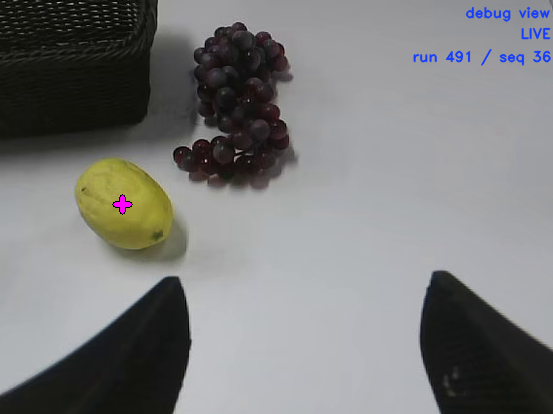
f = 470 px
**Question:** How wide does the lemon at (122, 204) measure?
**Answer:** That'd be about 3.2 inches.

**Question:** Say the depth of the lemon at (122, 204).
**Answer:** The depth is 14.3 inches.

